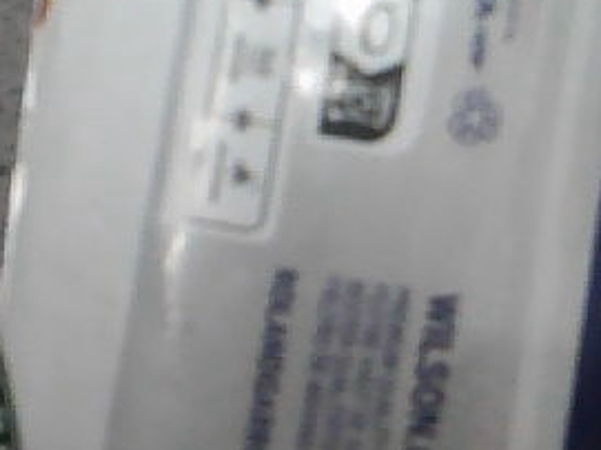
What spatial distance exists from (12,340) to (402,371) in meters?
0.032

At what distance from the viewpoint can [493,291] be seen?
8.7 cm

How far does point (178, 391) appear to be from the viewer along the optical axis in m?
0.085

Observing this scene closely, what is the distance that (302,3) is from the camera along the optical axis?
8.2 centimetres

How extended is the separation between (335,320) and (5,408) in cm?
2.9

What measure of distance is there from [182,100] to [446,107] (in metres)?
0.020

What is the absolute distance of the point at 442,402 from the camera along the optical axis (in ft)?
0.285

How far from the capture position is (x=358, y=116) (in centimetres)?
8.2

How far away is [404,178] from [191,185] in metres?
0.016

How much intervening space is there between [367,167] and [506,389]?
21 mm

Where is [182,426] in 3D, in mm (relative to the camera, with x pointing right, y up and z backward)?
(-9, -15, -85)

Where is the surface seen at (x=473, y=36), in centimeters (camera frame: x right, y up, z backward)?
(1.3, 1.5, -8.4)

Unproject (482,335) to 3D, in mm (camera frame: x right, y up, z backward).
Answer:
(14, -9, -87)

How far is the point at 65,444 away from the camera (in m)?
0.089

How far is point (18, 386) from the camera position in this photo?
0.297 ft

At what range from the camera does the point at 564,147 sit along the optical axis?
0.088m

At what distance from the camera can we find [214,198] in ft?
0.273
